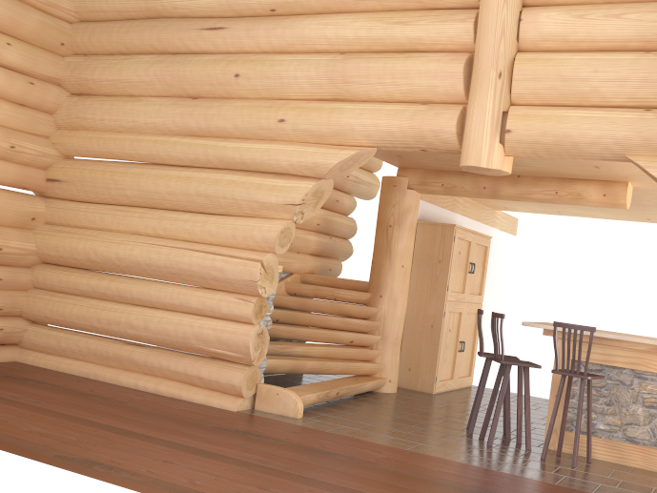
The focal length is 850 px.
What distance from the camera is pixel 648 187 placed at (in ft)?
34.2

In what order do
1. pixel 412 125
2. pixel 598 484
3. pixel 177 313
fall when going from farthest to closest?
1. pixel 177 313
2. pixel 412 125
3. pixel 598 484

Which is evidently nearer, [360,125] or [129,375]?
[360,125]

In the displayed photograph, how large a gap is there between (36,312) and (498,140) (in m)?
5.63

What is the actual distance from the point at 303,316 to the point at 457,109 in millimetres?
4216

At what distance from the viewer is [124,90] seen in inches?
377

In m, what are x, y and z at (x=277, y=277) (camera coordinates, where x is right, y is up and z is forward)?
(-0.54, -0.32, 8.77)

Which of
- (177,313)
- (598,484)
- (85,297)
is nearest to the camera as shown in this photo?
(598,484)

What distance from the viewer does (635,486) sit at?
7.38 meters

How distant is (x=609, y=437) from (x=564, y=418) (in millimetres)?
554

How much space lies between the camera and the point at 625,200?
33.5 ft

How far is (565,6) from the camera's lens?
7465 millimetres

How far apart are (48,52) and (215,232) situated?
304 centimetres

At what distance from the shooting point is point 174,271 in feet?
29.1

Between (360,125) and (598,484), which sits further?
(360,125)

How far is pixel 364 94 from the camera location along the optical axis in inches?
323

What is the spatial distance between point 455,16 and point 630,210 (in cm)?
641

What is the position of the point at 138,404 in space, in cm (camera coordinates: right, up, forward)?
(-183, -153, 809)

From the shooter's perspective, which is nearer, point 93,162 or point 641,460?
point 641,460

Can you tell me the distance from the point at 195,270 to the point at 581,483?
13.9 feet

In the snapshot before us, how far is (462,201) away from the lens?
14.0m

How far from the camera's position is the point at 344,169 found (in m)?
8.35

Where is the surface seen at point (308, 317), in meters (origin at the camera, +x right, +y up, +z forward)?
(-0.26, -0.92, 11.05)
